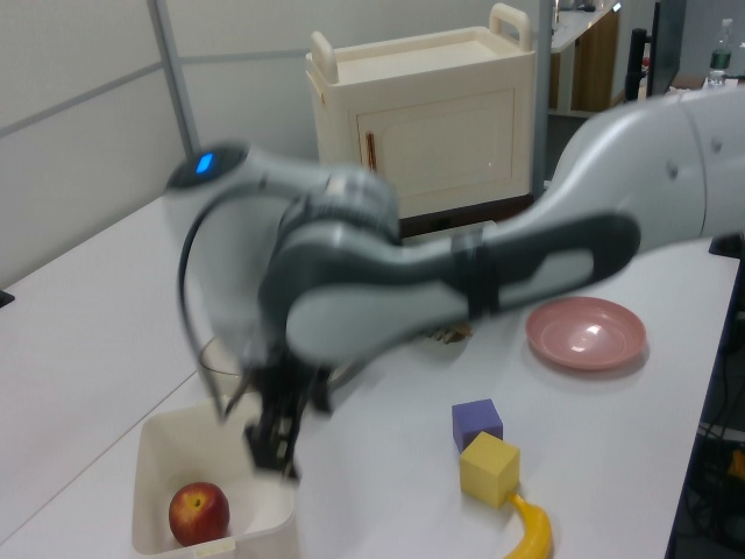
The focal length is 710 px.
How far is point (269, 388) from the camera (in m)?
0.64
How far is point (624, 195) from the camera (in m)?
0.47
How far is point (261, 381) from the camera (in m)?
0.63
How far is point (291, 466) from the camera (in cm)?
68.6
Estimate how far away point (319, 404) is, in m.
0.77
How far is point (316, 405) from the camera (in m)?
0.77
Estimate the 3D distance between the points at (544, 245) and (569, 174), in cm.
5.9
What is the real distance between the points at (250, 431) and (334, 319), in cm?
22.8
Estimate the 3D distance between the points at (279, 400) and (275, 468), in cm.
6.5
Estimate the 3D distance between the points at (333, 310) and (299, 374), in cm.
19.6
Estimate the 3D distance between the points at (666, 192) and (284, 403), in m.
0.38
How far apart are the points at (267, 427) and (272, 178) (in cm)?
24.3
